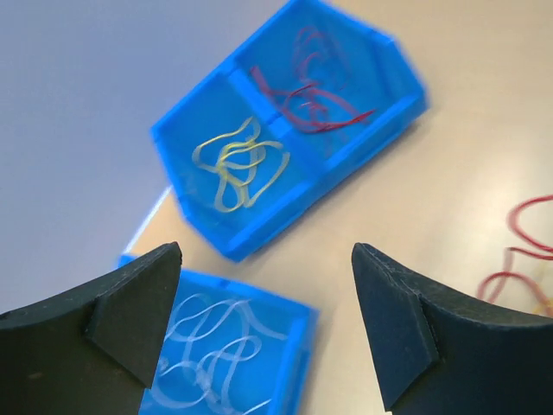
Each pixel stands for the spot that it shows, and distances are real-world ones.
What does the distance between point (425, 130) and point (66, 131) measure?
482 mm

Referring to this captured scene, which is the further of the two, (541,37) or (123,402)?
(541,37)

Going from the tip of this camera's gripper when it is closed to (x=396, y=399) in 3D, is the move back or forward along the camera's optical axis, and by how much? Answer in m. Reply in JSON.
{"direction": "back", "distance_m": 0.053}

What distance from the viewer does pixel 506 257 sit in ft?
1.036

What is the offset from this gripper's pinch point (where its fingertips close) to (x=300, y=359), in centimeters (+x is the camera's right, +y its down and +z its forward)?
(2.7, 12.6, 17.7)

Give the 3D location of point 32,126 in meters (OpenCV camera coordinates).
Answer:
(-0.323, -0.112, 0.438)

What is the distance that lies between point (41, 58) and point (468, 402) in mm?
538

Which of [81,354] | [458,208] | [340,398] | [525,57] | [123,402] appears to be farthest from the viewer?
[525,57]

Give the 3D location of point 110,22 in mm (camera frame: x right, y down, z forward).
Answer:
(-231, -260, 459)

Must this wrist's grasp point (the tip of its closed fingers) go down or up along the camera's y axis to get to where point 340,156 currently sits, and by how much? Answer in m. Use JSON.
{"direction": "up", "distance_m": 0.081}

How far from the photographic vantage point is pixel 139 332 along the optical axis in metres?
0.105

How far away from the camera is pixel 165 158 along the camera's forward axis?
0.458m

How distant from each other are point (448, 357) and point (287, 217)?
35.2 centimetres

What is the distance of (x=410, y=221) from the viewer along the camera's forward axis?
0.374m

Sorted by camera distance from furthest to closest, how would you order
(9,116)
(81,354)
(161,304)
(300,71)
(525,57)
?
(300,71) → (9,116) → (525,57) → (161,304) → (81,354)

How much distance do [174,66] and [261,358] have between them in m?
0.461

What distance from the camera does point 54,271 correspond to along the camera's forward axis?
526 mm

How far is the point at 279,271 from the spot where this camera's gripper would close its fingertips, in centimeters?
28.3

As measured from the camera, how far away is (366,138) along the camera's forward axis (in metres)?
0.385

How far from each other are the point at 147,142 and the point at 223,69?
183 mm

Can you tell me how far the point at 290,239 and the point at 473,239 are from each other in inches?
8.18

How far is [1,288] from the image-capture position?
0.481m

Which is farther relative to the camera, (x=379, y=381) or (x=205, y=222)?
(x=205, y=222)

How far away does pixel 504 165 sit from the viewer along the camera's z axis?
352mm

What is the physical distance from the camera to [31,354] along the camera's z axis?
0.197ft

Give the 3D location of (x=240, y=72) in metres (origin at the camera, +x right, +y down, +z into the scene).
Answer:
(-0.052, -0.190, 0.457)

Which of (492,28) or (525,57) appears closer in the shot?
(525,57)
